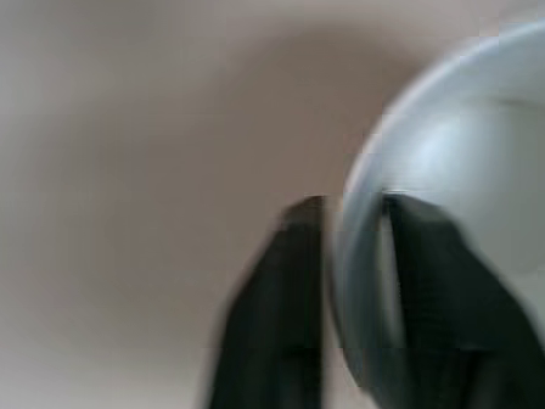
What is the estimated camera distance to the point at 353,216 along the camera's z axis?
0.272 ft

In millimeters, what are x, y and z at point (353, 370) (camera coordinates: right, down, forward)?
(14, 28, 81)

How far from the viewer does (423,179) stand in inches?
4.72

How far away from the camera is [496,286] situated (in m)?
0.07

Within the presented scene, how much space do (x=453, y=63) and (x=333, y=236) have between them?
34mm

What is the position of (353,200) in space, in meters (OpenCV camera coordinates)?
(0.014, -0.001, 0.085)

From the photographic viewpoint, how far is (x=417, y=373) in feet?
0.24

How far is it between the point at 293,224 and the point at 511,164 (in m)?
0.07

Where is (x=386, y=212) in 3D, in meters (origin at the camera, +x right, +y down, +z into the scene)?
(0.020, 0.001, 0.085)

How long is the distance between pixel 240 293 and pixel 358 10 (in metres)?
0.11

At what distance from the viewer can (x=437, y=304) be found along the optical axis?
0.07 meters

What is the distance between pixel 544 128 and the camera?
0.12 metres

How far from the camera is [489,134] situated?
119mm

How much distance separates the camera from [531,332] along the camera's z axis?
0.199 feet

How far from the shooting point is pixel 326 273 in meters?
0.07

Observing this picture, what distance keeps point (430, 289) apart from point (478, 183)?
6.3 cm
